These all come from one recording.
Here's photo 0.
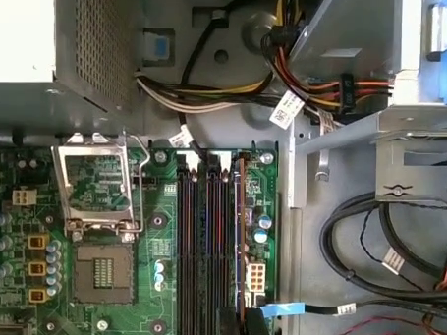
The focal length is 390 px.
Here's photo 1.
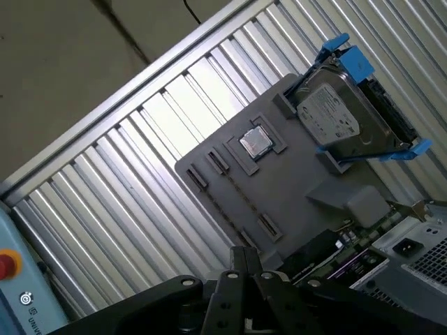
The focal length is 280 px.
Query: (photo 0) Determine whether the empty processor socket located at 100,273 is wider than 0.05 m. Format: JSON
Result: {"value": false}
